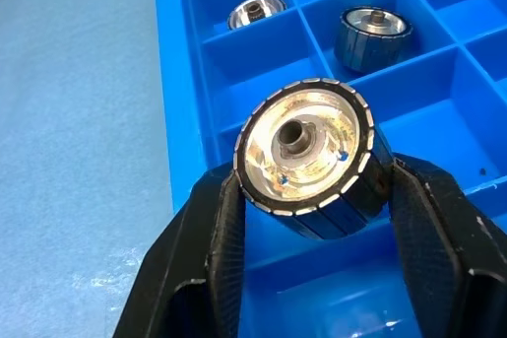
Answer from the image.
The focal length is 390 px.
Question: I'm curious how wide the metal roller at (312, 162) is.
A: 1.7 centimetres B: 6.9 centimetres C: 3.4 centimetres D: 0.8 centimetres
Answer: C

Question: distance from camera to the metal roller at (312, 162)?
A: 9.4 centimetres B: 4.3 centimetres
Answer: A

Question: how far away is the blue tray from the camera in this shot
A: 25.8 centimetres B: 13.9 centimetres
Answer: B

